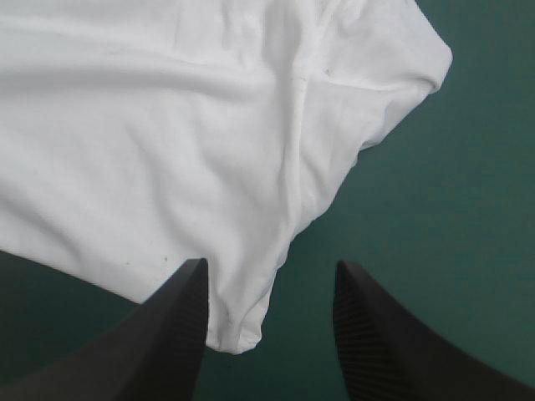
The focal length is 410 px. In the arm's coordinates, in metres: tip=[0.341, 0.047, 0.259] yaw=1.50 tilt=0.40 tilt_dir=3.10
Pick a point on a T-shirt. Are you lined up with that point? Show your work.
T-shirt: pixel (175, 131)
Spot straight below the gripper: (270, 235)
Offset right in the picture ≈ -0.069 m
Offset up in the picture ≈ 0.073 m
Picture right, in the arm's axes = (cos(yaw), sin(yaw)) = (cos(1.50), sin(1.50)) = (0.071, 0.997)
Picture up, in the arm's axes = (-sin(yaw), cos(yaw)) = (-0.997, 0.071)
Move = offset right × picture right + offset up × picture up = -0.069 × (0.071, 0.997) + 0.073 × (-0.997, 0.071) = (-0.078, -0.064) m
New position = tip + move = (0.341, 0.047) + (-0.078, -0.064) = (0.263, -0.017) m
Length of the move = √((-0.078)² + (-0.064)²) = 0.101 m
Lined up (within 0.02 m)? 0.101 ≥ 0.02, so no
